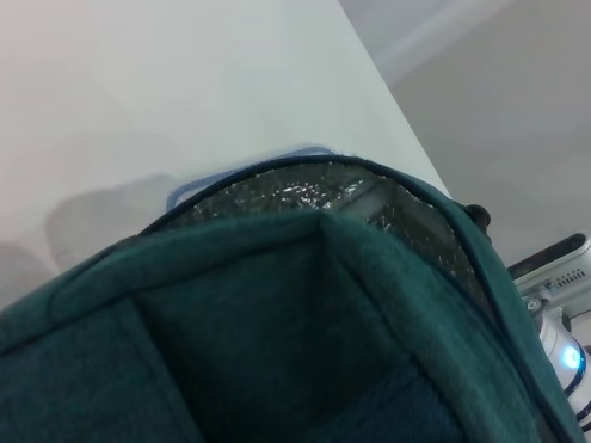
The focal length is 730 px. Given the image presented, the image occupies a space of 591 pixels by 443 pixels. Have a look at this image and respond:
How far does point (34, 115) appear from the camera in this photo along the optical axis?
1.230 ft

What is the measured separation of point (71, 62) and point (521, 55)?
1.290 meters

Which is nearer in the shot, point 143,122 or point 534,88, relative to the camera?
point 143,122

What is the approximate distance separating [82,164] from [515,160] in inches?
53.67

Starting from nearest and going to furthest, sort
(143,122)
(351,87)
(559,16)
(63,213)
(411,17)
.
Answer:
(63,213), (143,122), (351,87), (411,17), (559,16)

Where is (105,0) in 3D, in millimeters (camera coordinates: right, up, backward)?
(-121, 141, -473)

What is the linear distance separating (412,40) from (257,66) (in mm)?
820

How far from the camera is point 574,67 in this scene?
4.904 feet

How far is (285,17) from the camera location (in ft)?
2.278

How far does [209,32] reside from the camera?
563 mm

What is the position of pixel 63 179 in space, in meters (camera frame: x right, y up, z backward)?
(-0.116, 0.021, -0.369)

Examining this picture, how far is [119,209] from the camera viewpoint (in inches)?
15.37

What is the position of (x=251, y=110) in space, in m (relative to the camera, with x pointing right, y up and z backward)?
(-0.034, 0.085, -0.557)

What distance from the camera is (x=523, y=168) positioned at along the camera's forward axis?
160.5 cm

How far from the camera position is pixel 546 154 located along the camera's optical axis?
157.5 cm

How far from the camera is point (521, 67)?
1.537 metres

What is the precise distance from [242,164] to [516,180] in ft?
4.041

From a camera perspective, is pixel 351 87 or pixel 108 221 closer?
pixel 108 221

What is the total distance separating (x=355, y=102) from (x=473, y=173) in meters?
0.982

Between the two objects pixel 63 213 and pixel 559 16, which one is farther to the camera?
pixel 559 16

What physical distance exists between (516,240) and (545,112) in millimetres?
303

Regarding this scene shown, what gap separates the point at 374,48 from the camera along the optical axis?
126.4cm

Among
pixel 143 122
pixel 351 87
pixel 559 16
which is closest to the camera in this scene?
pixel 143 122
